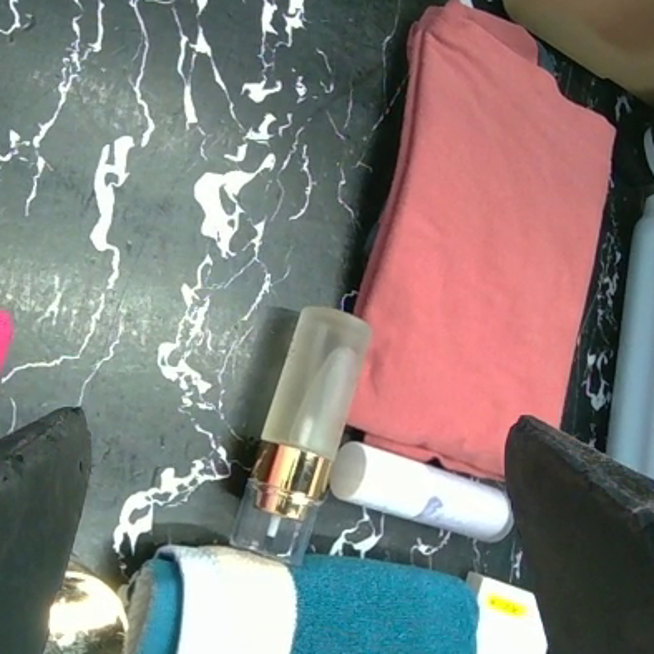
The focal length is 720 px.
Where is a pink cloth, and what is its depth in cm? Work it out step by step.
Position in the image: (472, 292)
Edge pixels: (440, 462), (524, 32)
Span in pixels = √((524 − 440)² + (462 − 32)²) = 438 px
Real span ≈ 25.9 cm
Distance = focal length × real span / span in pixels = 720 × 25.9 / 438 = 42.6 cm
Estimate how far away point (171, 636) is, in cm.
28.7
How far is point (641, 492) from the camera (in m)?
0.098
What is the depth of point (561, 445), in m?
0.119
